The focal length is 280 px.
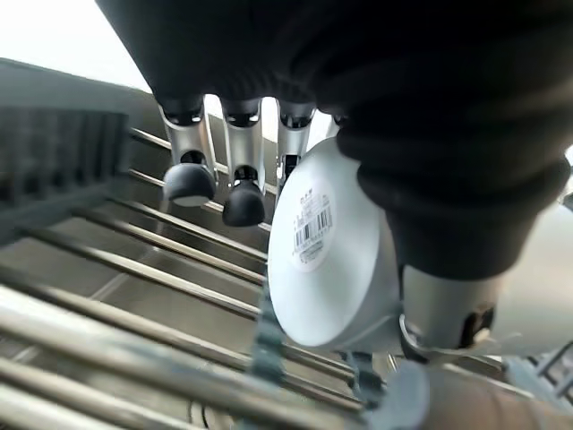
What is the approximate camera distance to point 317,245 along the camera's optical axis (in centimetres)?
10.3

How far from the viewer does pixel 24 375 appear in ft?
0.348

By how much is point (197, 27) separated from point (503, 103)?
64mm

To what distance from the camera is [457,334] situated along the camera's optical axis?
0.070 meters

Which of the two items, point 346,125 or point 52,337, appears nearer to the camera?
point 346,125

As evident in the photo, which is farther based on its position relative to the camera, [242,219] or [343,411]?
[242,219]

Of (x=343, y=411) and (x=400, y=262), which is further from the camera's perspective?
(x=343, y=411)

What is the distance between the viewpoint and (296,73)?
0.067m

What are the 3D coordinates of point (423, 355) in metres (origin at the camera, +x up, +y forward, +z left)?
(-0.034, 0.078, -0.036)

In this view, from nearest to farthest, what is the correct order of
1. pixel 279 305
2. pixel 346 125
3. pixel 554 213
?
pixel 346 125 < pixel 554 213 < pixel 279 305

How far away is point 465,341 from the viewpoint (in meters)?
0.071

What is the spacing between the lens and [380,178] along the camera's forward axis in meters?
0.061

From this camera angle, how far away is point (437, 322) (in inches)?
2.78

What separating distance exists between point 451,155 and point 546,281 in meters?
0.073

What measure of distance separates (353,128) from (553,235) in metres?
0.079

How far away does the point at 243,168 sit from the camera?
0.509 feet

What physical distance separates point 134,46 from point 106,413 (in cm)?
12.3

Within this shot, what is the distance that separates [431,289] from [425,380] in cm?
2.3

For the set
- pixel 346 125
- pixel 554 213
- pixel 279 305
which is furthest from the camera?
pixel 279 305

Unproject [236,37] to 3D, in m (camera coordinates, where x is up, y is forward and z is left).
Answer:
(0.045, 0.065, 0.013)

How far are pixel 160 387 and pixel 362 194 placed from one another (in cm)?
8.6

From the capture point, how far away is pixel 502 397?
0.230 ft

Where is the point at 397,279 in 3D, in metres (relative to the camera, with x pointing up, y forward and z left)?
(-0.013, 0.078, -0.029)
